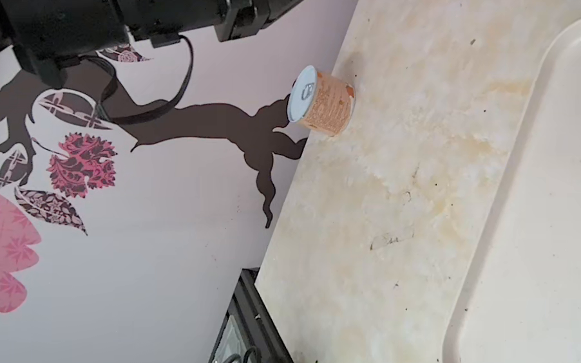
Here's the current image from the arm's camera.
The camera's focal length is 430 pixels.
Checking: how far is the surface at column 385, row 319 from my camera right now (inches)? 15.8
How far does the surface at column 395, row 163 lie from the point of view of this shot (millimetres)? 450
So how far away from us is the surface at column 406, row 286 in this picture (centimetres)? 38.6
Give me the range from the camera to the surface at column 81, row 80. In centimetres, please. 64.6
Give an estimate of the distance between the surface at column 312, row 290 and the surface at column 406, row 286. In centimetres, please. 18.0
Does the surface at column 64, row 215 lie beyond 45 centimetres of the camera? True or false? True
